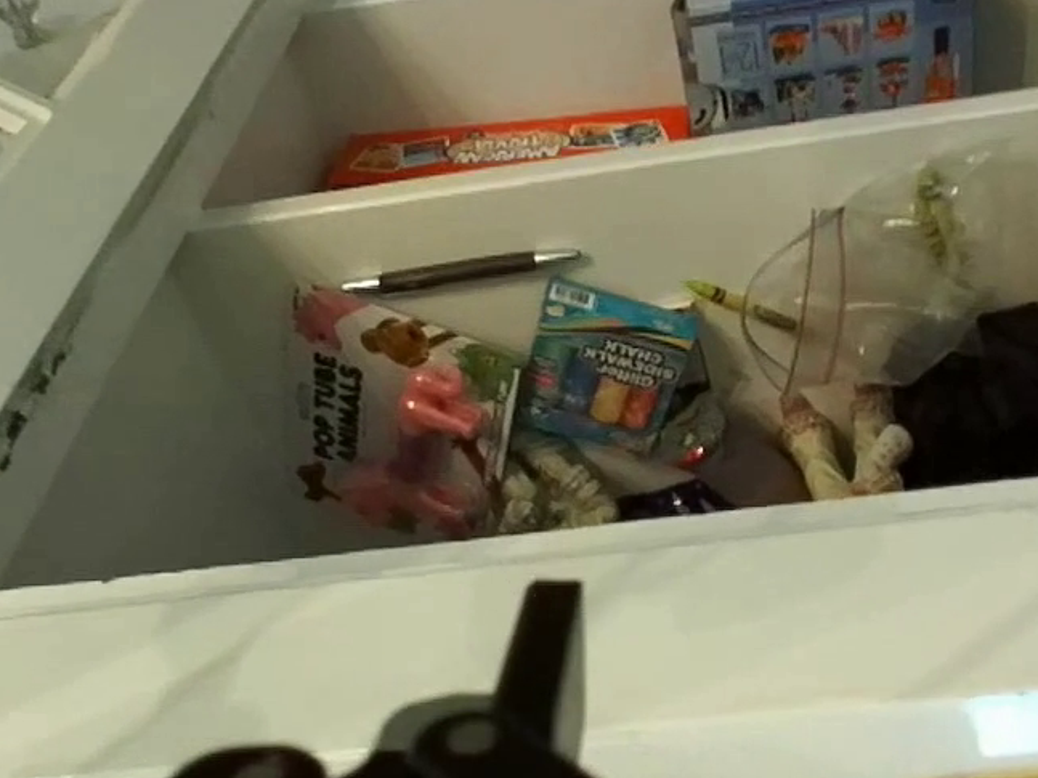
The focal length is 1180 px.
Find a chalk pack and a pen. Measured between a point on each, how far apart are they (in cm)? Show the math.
Chalk pack: at (612, 361), depth ≈ 67.2 cm
Pen: at (459, 270), depth ≈ 65.8 cm
Offset across the image ≈ 9.8 cm
Depth offset = 67.2 − 65.8 = 1.4 cm
Distance = √(offset across the image² + depth offset²) = √(9.8² + 1.4²) = 9.9 cm
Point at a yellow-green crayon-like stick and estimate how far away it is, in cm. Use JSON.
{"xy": [742, 305], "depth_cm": 66.7}
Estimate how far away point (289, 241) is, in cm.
65.0
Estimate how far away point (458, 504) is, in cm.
73.2
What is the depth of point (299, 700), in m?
0.33
